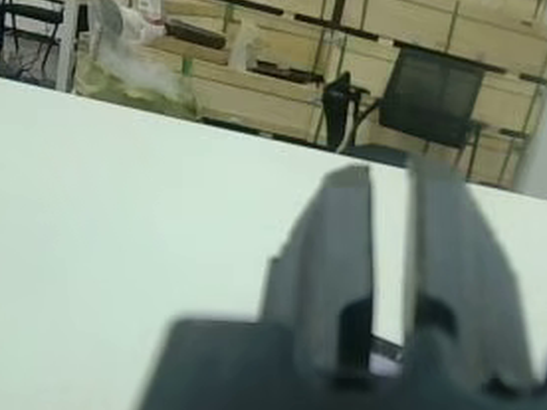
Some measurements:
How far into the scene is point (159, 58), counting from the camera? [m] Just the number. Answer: 3.050
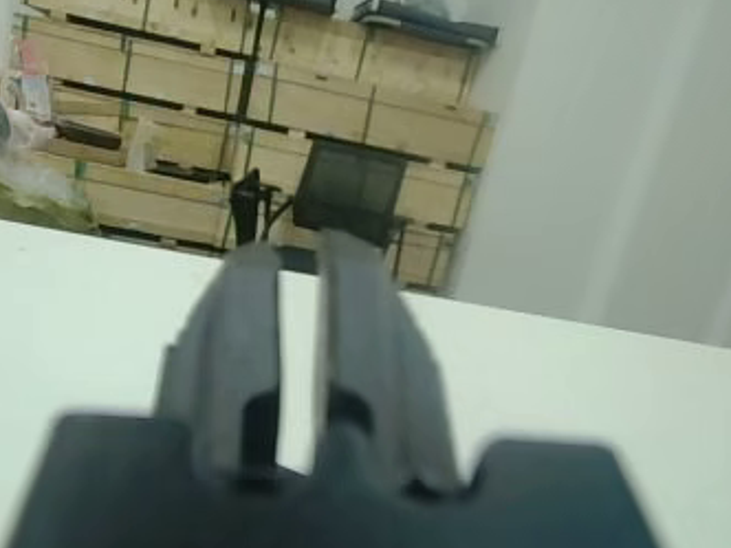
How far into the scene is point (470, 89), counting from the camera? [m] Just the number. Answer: 3.429
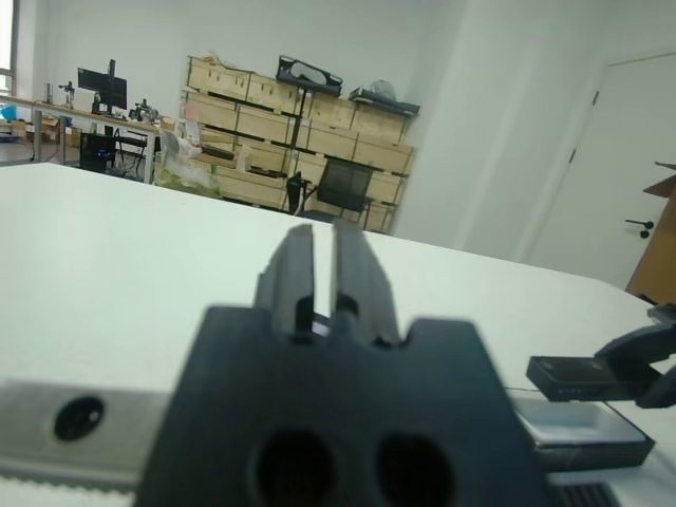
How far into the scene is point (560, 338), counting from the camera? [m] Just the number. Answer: 0.385
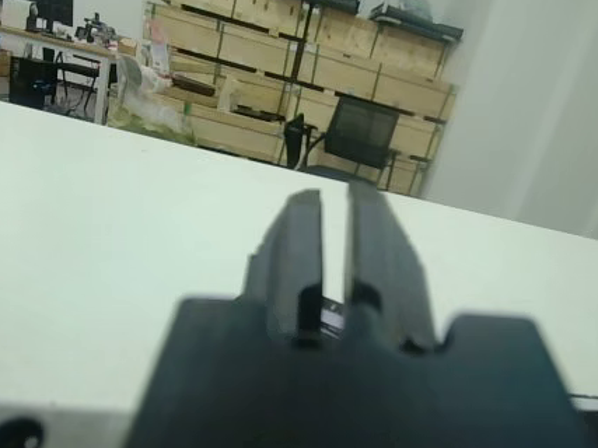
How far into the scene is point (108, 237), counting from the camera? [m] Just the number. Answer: 0.329
